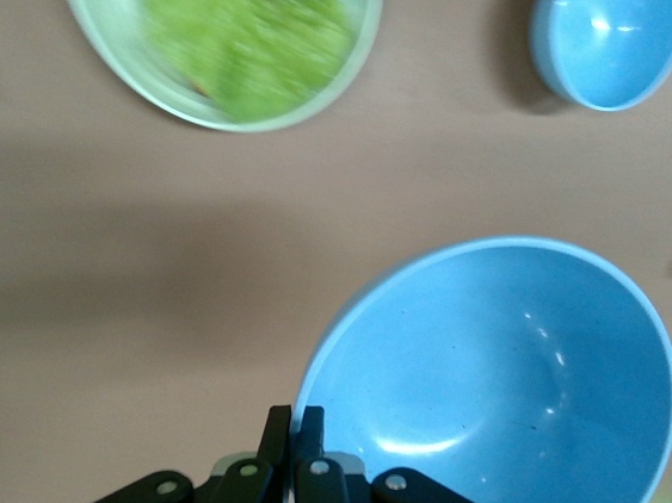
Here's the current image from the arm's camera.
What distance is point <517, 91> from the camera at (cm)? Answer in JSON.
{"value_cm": 41.6}
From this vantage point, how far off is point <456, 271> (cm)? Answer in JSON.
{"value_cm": 17.1}
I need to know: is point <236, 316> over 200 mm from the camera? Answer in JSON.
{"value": true}
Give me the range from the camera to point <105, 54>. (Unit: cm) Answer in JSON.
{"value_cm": 28.5}
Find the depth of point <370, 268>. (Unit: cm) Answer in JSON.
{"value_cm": 41.8}
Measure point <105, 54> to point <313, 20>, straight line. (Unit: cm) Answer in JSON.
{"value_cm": 13.5}
